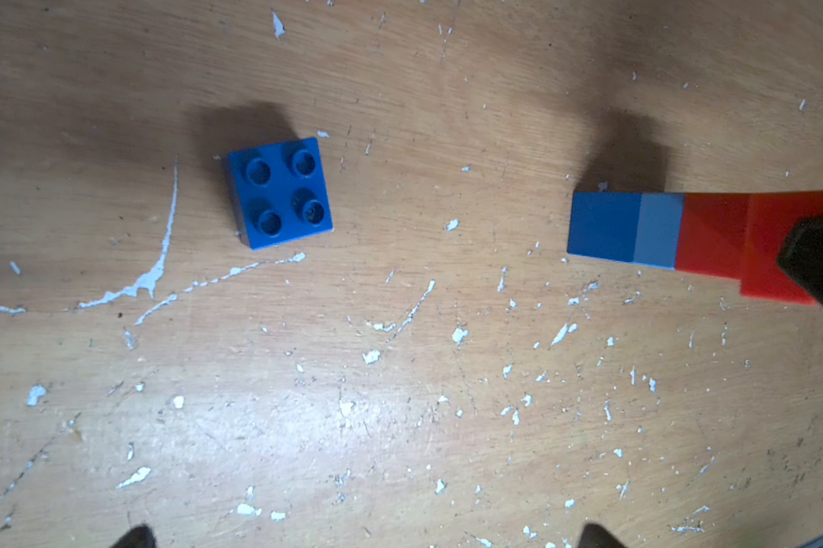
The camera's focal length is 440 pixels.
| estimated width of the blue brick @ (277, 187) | 3.4 centimeters |
